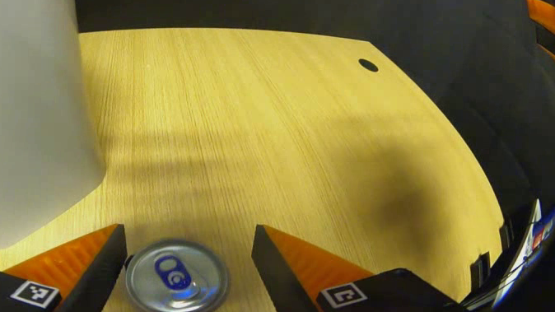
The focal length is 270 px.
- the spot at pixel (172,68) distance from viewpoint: 35.0cm
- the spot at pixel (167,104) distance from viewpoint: 30.7cm
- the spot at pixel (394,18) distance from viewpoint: 60.3cm
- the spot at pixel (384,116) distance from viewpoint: 44.0cm
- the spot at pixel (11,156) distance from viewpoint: 10.6cm
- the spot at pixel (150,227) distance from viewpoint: 21.5cm
